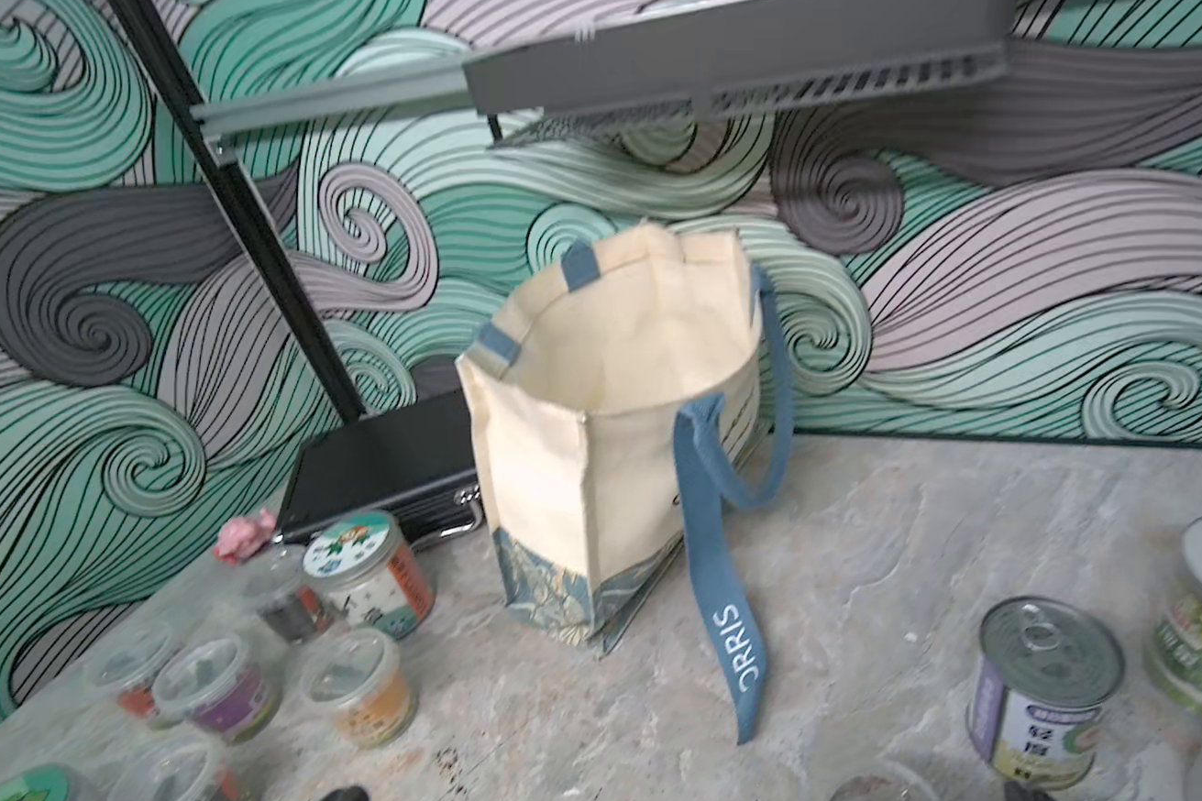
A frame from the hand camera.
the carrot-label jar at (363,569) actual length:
11.7 cm
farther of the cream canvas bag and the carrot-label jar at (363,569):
The cream canvas bag
